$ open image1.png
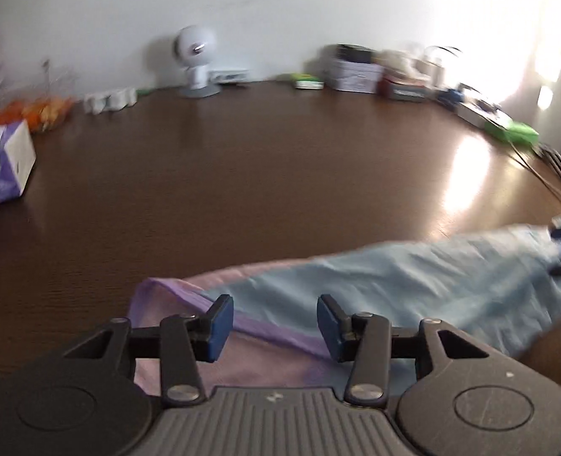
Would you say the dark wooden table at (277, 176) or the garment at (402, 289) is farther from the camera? It would be the dark wooden table.
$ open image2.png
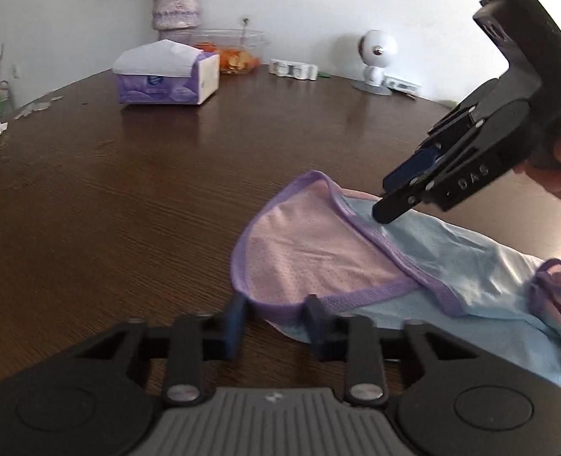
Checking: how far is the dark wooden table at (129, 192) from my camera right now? It's about 0.248 meters away.
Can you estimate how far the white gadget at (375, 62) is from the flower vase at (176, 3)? Roughly 0.487 meters in a straight line.
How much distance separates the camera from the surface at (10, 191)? That's 0.221 meters.
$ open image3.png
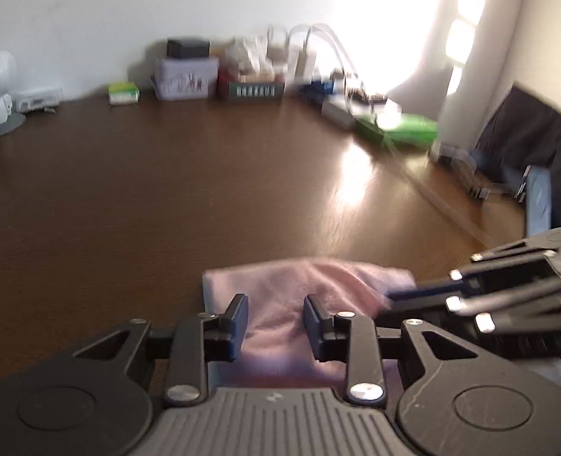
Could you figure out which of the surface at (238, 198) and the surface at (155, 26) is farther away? The farther one is the surface at (155, 26).
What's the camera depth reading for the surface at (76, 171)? The depth is 0.284 meters.
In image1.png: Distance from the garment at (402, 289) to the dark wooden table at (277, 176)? The distance is about 0.172 meters.
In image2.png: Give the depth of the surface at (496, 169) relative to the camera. Looks like 0.125 meters.
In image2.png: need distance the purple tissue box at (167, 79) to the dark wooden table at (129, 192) Roughly 0.200 meters.
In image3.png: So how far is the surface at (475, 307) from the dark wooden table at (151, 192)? They're about 0.274 meters apart.
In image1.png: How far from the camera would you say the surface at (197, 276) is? Depth: 0.211 meters.
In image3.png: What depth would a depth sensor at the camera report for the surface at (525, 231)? Depth: 0.286 meters.
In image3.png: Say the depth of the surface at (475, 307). Its depth is about 0.122 meters.
